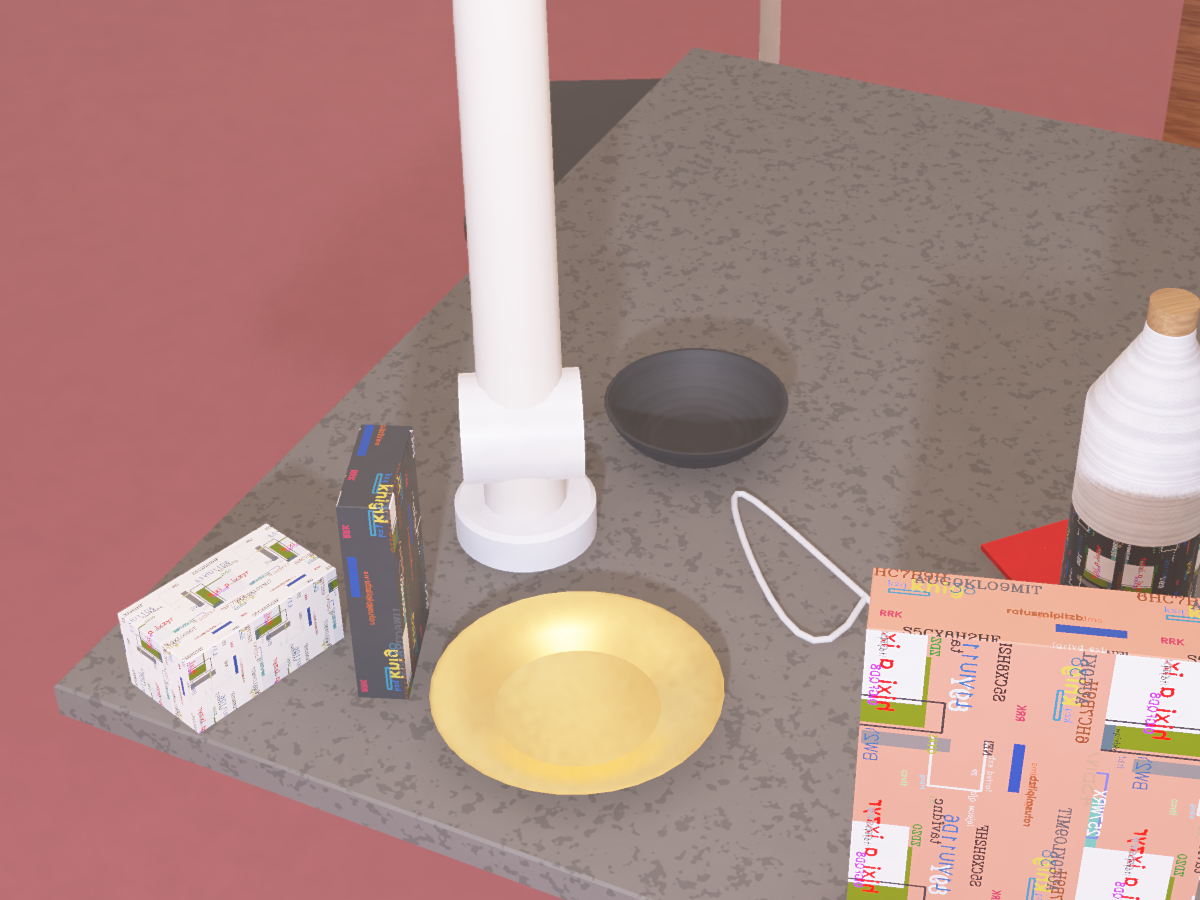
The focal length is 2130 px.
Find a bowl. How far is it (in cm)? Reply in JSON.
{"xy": [696, 406], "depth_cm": 173.7}
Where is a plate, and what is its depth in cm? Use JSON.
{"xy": [576, 692], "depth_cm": 147.2}
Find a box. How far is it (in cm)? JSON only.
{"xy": [232, 626], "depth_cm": 144.1}
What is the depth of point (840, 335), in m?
1.825
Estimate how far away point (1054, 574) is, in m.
1.561
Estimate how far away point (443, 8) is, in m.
4.245
